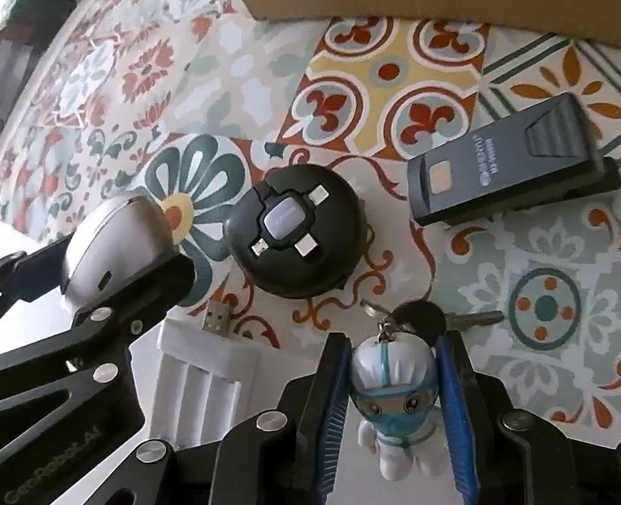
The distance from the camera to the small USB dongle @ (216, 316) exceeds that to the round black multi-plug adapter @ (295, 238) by 3.1 cm.
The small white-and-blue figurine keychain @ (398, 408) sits 9.7 cm from the camera.
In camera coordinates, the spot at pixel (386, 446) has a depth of 10.6 cm.
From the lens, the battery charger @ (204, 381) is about 17.0 cm away.
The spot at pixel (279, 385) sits 16.4 cm from the camera.
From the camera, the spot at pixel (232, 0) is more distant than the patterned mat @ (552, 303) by 11.6 cm.
